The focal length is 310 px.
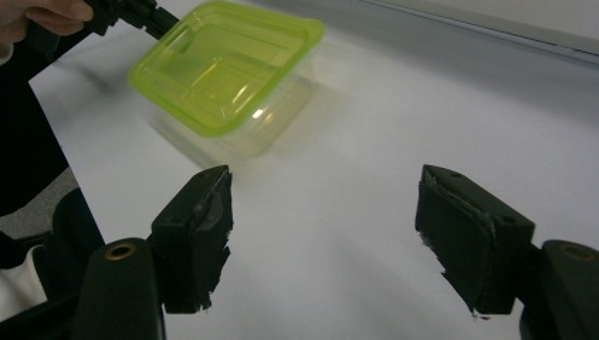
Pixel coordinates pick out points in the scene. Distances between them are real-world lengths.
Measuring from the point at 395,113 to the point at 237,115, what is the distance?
0.355 feet

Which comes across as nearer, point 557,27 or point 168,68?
point 557,27

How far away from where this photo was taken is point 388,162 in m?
0.199

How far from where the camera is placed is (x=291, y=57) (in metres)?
0.204

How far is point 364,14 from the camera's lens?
277 millimetres

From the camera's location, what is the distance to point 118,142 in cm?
30.0

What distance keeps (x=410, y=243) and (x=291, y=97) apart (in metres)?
0.149

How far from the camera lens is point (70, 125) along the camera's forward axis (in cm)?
34.2

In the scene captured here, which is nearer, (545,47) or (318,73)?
(545,47)

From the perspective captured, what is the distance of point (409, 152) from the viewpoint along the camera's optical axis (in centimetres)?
19.8

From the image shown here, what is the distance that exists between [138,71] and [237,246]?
16.5 centimetres

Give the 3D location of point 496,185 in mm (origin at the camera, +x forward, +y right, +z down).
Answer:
(171, 110, 9)

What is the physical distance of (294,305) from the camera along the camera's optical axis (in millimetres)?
175

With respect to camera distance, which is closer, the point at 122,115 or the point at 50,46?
the point at 50,46

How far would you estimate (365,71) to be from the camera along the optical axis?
244 millimetres

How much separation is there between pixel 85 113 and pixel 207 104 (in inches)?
8.57

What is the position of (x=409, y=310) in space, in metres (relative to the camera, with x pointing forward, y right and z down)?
(0.155, 0.056, 0.071)

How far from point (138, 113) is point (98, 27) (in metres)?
0.085

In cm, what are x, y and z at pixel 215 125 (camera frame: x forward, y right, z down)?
(19.8, -5.4, -2.8)

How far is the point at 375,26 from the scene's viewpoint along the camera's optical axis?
0.870 ft

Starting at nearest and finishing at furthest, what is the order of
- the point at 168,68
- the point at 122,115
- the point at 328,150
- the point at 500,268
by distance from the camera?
the point at 500,268
the point at 328,150
the point at 168,68
the point at 122,115

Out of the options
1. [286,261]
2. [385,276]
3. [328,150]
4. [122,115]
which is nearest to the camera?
[385,276]
